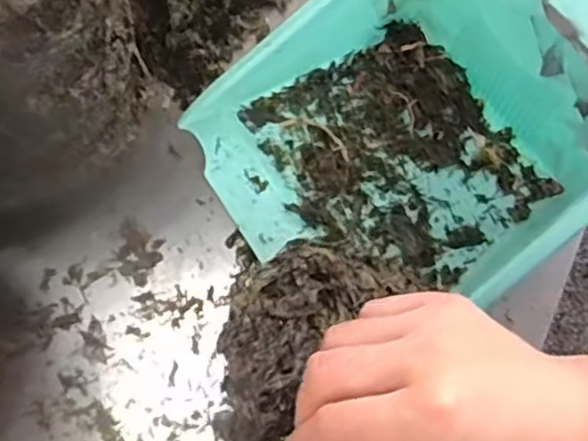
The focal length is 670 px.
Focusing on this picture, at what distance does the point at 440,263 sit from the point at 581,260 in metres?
0.899

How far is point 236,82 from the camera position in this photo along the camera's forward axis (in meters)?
0.525

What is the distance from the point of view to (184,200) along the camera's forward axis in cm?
52.8

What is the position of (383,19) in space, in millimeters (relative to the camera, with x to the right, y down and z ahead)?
(75, -168, 534)

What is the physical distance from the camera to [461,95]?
0.534 metres

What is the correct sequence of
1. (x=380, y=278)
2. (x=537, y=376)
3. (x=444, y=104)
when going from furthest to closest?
(x=444, y=104) → (x=380, y=278) → (x=537, y=376)

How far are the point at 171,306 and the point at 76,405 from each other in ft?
0.291

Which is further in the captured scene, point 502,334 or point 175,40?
point 175,40

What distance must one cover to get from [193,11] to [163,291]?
0.777 feet

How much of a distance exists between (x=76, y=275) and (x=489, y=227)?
31.4 cm

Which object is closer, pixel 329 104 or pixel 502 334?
pixel 502 334

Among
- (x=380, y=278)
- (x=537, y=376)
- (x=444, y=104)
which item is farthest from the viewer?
(x=444, y=104)

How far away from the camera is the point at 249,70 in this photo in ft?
1.705

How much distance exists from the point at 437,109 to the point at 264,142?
14.5 cm

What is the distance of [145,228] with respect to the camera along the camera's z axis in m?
0.521

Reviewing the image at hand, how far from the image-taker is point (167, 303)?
0.505 m

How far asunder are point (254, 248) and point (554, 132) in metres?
0.242

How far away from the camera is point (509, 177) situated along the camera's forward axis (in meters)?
0.526

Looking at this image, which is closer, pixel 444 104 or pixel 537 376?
pixel 537 376

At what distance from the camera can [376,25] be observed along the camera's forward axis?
1.760 feet

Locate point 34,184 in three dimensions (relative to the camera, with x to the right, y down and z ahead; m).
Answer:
(-0.176, -0.026, 0.462)

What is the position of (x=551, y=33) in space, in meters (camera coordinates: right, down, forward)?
(0.174, -0.126, 0.429)

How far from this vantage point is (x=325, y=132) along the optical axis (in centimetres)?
53.5
